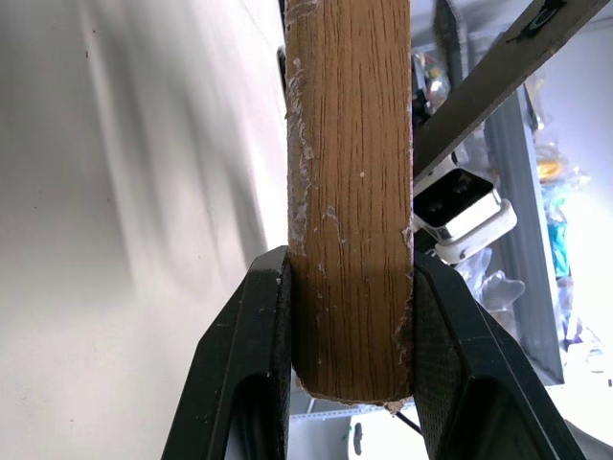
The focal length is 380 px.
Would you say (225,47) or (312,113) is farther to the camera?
(225,47)

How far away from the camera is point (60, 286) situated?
12.6cm

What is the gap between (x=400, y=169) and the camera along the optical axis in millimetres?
79

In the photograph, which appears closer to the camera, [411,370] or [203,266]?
[411,370]

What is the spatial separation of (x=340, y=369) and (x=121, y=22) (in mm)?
196

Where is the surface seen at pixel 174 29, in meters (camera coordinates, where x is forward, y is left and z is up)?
(0.248, 0.087, 0.134)

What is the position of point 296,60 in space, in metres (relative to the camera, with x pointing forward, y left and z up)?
(0.084, 0.002, 0.038)

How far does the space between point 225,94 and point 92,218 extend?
0.712 feet

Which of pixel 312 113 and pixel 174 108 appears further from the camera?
pixel 174 108

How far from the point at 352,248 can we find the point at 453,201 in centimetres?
14.4

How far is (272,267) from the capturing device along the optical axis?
3.22 inches

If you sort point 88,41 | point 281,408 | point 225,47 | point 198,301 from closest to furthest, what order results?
point 281,408
point 88,41
point 198,301
point 225,47

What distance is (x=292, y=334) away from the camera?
8.3 centimetres

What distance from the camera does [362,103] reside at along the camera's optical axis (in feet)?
0.264

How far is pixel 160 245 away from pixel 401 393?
0.482 ft

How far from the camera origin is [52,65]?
13.6cm

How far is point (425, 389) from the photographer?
7.2 centimetres

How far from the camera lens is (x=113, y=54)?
17.4cm

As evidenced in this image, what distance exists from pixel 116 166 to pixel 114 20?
7.4cm

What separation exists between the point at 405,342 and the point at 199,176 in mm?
202

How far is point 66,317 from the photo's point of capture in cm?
12.7

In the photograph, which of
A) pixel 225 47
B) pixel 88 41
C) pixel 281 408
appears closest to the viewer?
pixel 281 408

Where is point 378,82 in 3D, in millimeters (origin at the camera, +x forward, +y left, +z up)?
(81, -15, 32)
